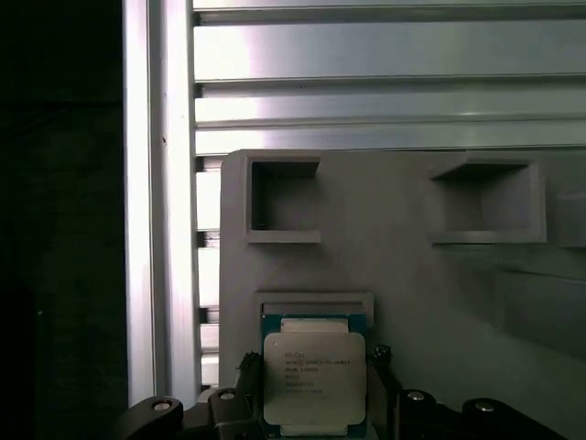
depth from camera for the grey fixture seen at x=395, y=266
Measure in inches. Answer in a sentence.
It's about 7.3 in away.
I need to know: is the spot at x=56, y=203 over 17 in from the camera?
yes
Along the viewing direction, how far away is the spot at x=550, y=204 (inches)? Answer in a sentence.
I'd say 7.4 in.
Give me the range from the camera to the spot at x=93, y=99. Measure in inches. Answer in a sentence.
The camera is 40.0 in from the spot at x=93, y=99.
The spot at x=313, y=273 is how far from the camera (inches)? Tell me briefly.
7.3 in.
